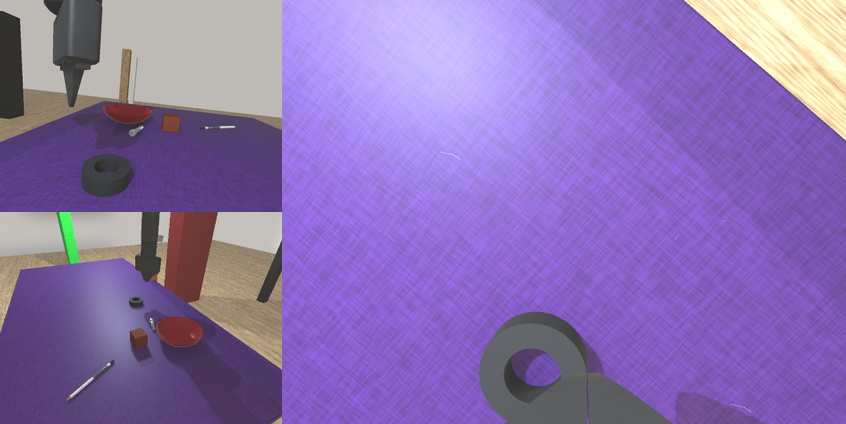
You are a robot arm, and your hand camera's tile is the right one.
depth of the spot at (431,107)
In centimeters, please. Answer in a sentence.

Measured from the camera, the spot at (431,107) is 23.6 centimeters away.

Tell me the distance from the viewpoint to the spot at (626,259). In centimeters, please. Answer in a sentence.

In camera coordinates, the spot at (626,259) has a depth of 23.5 centimeters.

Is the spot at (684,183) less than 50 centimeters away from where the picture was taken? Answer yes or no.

yes

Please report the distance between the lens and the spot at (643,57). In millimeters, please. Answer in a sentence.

The spot at (643,57) sits 224 millimeters from the camera.

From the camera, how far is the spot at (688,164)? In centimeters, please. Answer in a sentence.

Looking through the camera, the spot at (688,164) is about 22.7 centimeters away.

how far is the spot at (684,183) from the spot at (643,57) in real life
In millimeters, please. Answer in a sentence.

The distance separating the spot at (643,57) and the spot at (684,183) is roughly 72 millimeters.

